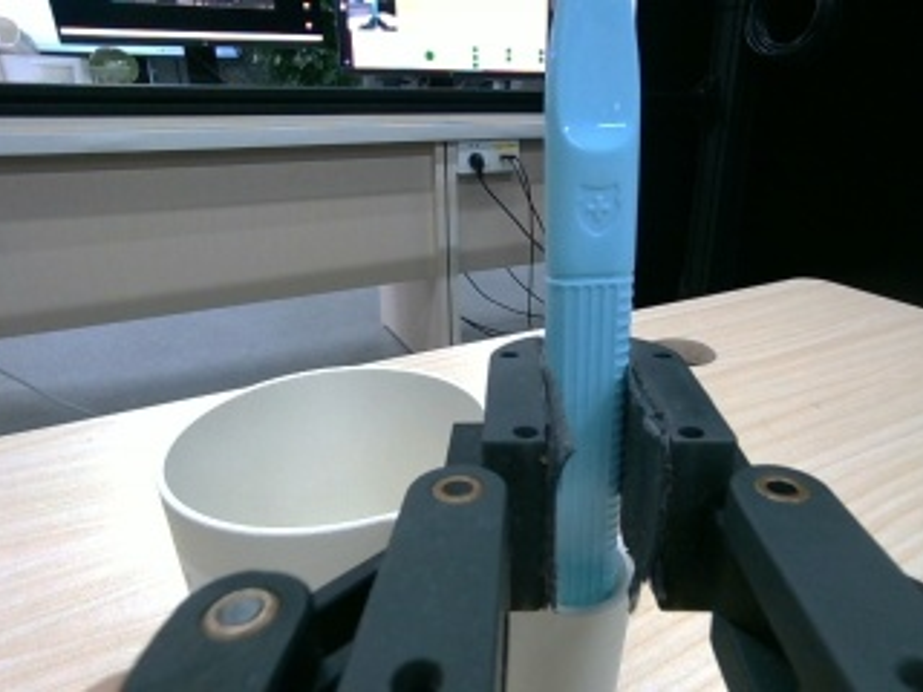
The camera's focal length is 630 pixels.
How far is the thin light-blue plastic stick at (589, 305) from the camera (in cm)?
8.6
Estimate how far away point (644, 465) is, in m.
0.082
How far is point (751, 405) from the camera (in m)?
0.367
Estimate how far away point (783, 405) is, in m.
0.367
